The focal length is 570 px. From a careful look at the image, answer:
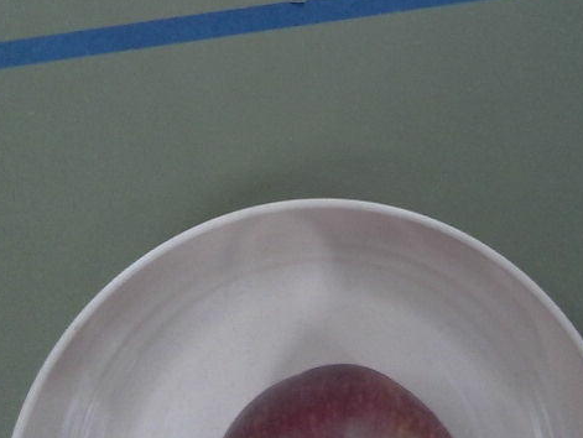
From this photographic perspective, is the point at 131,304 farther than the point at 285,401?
Yes

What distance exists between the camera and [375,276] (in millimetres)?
199

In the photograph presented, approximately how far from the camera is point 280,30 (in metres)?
0.21

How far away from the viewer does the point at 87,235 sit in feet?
0.69

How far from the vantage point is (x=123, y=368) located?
19.9cm

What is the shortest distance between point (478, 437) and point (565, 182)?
97 millimetres

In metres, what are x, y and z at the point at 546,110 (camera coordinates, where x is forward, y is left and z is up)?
(0.209, -0.096, 0.041)

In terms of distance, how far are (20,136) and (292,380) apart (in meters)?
0.13

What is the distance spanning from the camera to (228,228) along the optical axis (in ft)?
0.61

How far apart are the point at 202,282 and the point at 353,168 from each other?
67 mm

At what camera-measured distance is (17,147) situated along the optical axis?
21.2 centimetres

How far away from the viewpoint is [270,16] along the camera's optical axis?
0.21 metres

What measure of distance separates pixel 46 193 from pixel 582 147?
0.20 m

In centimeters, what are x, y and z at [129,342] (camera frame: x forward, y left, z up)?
(19.7, 5.4, -4.1)

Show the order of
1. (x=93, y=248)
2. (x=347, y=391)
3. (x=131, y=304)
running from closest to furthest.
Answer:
(x=347, y=391) < (x=131, y=304) < (x=93, y=248)

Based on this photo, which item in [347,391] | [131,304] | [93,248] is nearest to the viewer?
[347,391]

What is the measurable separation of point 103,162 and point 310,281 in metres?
0.09

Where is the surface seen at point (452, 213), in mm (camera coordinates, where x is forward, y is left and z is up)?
(209, -59, 2)

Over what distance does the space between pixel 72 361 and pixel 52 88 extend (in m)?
0.10

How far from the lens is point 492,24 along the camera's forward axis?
21.1 cm

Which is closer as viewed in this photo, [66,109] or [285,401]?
[285,401]

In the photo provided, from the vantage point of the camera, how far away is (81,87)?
0.21 meters

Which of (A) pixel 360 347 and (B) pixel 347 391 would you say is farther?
(A) pixel 360 347
